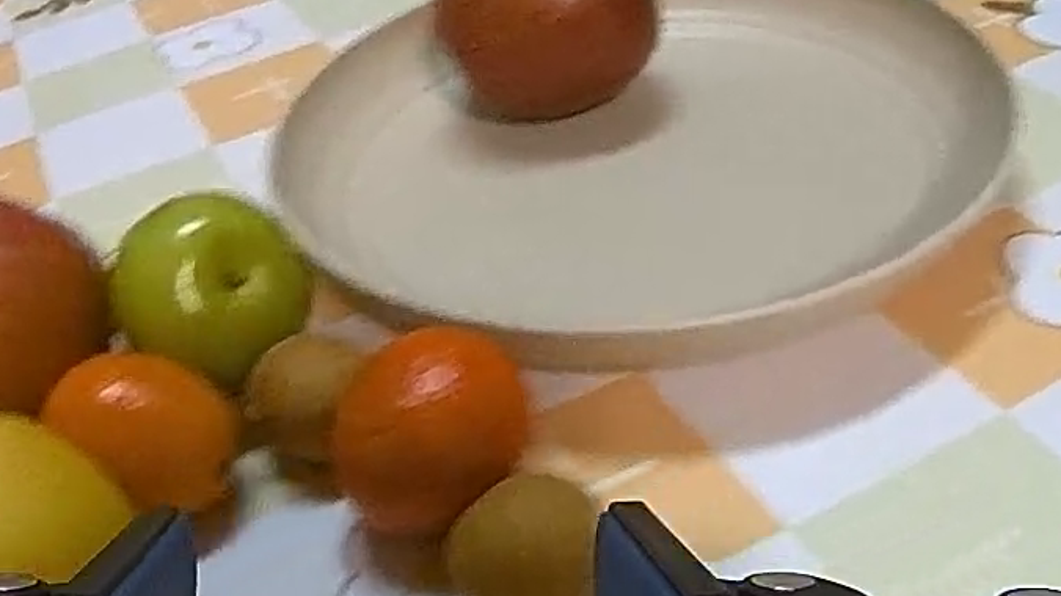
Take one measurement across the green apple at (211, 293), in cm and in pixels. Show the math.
Physical span ≈ 4.1 cm
Edge pixels: (140, 219), (268, 351)
Span in pixels = √((268 - 140)² + (351 - 219)²) = 184 px
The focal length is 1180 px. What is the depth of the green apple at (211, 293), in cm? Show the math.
Distance from the camera = focal length · physical span / span in pixels = 1180 · 4.1 / 184 = 26.3 cm
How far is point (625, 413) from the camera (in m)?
0.241
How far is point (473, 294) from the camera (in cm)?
27.9
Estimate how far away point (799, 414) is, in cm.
23.0
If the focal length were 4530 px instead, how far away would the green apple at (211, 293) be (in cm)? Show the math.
Distance from the camera = focal length · physical span / span in pixels = 4530 · 4.1 / 184 = 100.9 cm
